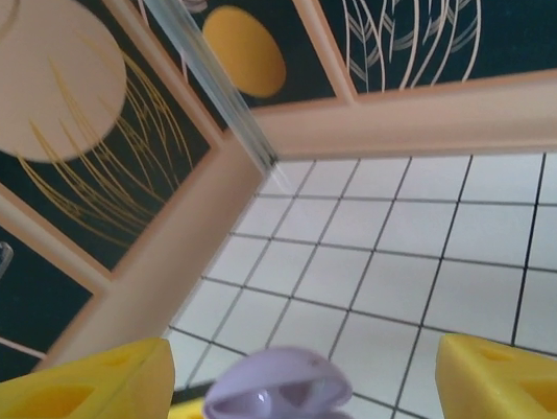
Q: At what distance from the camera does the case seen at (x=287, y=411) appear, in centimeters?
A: 12.4
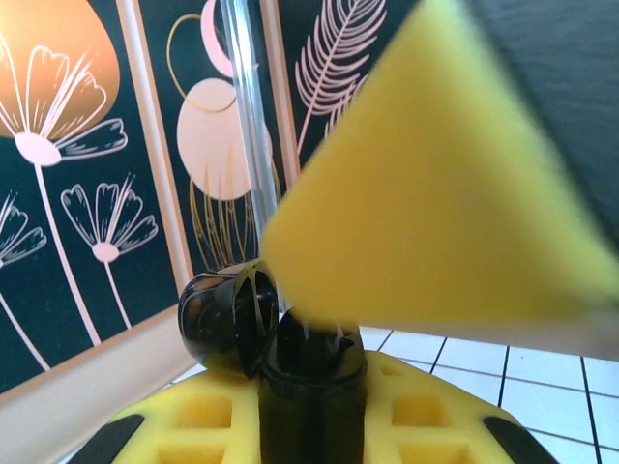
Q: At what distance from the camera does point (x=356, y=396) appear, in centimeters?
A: 6.4
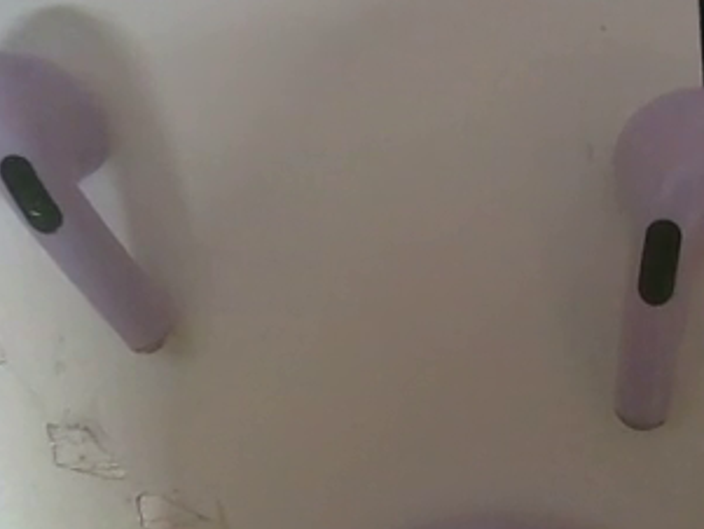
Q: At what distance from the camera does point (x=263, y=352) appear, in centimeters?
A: 10.1
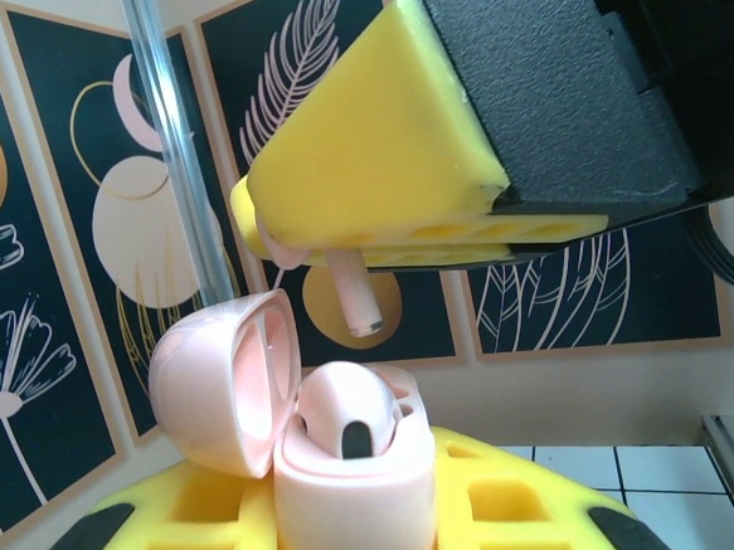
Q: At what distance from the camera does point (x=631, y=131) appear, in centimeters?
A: 7.8
